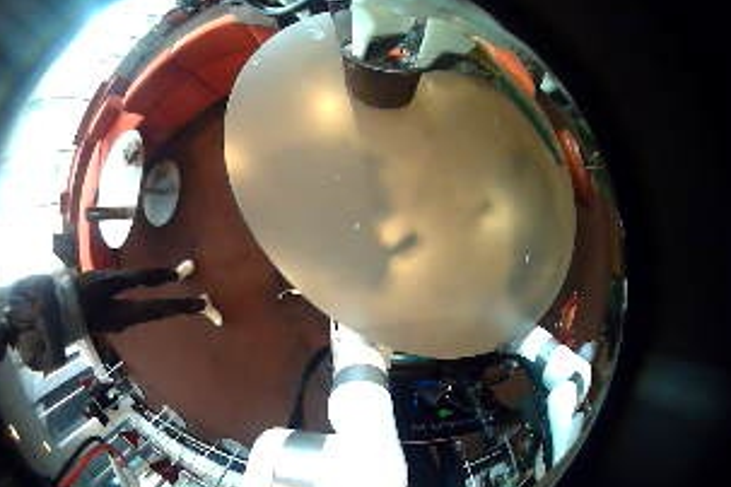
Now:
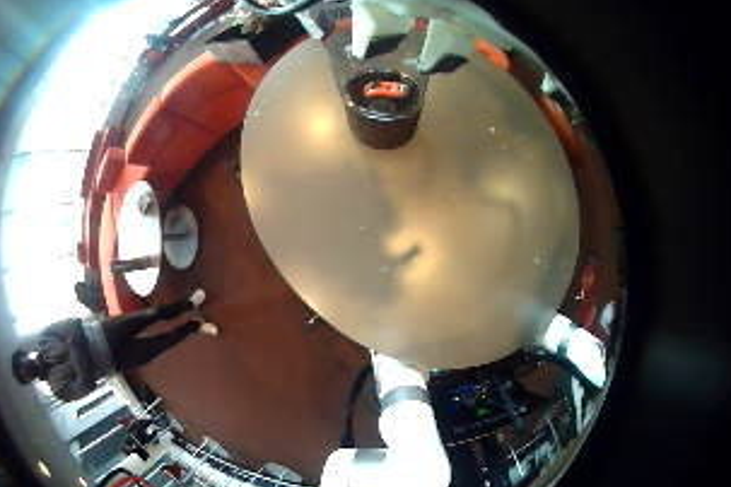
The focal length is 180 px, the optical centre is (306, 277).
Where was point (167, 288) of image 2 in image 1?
[140, 243]
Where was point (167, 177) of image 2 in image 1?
[159, 129]
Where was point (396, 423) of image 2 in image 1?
[347, 405]
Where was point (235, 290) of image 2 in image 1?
[208, 255]
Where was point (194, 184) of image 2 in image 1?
[185, 140]
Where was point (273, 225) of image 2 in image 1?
[248, 169]
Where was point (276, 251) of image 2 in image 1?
[246, 198]
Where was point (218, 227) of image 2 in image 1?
[201, 187]
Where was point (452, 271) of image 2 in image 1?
[433, 247]
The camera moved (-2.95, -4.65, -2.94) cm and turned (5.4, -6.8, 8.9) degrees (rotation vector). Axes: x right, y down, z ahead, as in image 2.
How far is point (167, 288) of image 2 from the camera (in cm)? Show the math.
Same point in image 1: (140, 243)
Lens distortion: too large to triangulate
Depth ≈ 168.8 cm
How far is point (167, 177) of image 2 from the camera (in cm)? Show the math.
Same point in image 1: (159, 129)
Lens distortion: too large to triangulate
Depth ≈ 114.6 cm
